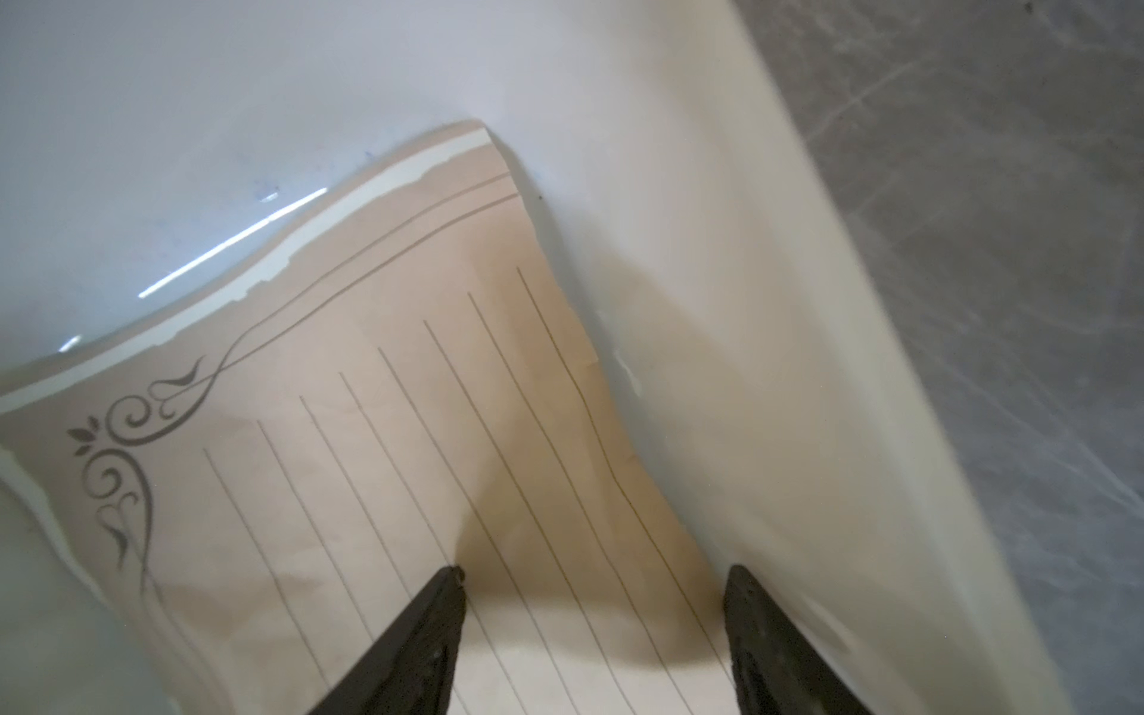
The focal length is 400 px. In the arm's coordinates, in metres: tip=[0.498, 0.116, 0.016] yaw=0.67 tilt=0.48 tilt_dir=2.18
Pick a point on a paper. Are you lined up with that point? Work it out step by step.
Paper: at (371, 425)
Spot straight below the gripper: (585, 570)
Offset right in the image ≈ -0.055 m
Offset up in the image ≈ 0.034 m
Image right, in the arm's axes = (cos(yaw), sin(yaw)) = (cos(0.67), sin(0.67)) = (0.784, 0.621)
Image up, in the arm's axes = (-sin(yaw), cos(yaw)) = (-0.621, 0.784)
Move = offset right × image right + offset up × image up = -0.055 × (0.784, 0.621) + 0.034 × (-0.621, 0.784) = (-0.064, -0.007) m
Target = tip + move = (0.498, 0.116) + (-0.064, -0.007) = (0.434, 0.109) m
Distance to move = √((-0.064)² + (-0.007)²) = 0.064 m
Lined up (within 0.02 m)? 0.064 ≥ 0.02, so no
